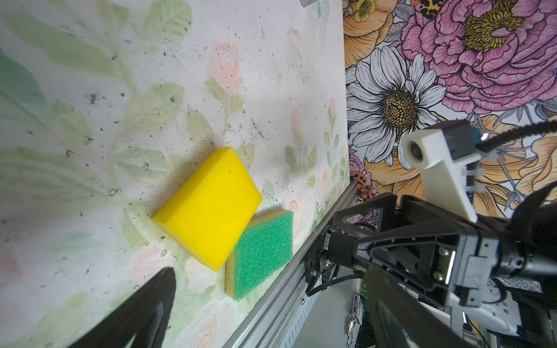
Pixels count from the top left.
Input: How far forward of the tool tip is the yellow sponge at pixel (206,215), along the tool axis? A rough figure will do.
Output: 0.07 m
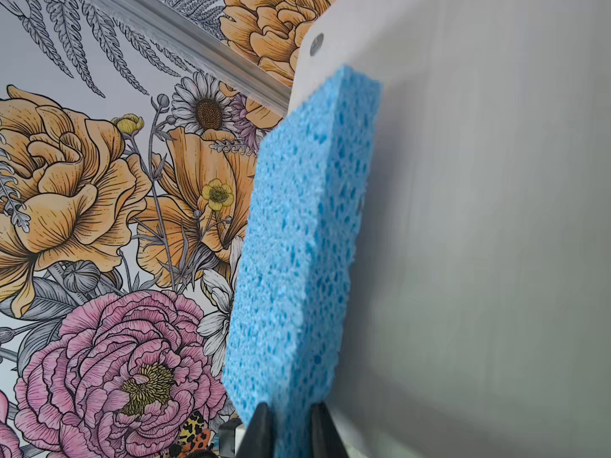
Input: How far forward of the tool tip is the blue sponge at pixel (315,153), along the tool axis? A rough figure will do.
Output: 0.03 m
